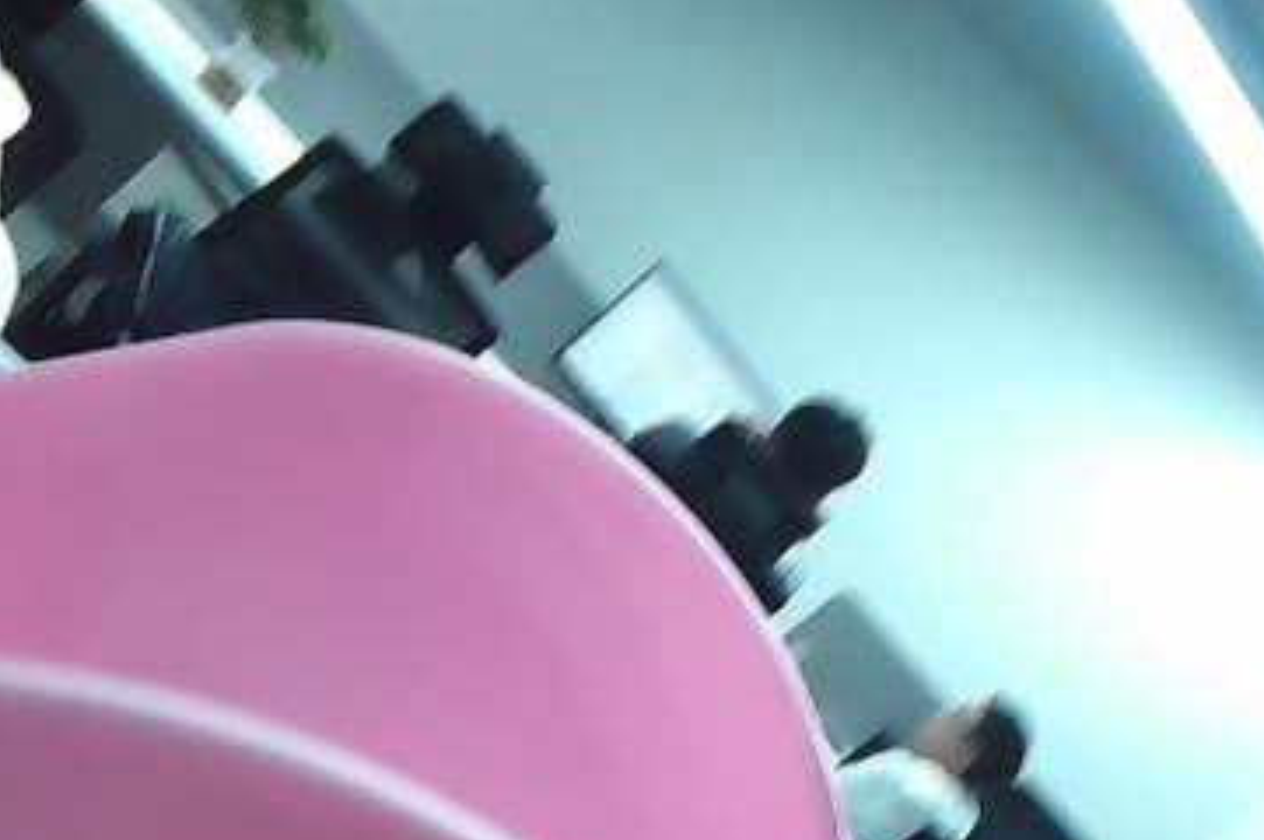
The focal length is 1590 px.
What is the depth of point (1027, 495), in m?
3.969
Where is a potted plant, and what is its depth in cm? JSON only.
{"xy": [278, 12], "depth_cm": 316.6}
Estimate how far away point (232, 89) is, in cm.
315.6
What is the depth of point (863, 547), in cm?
392.6
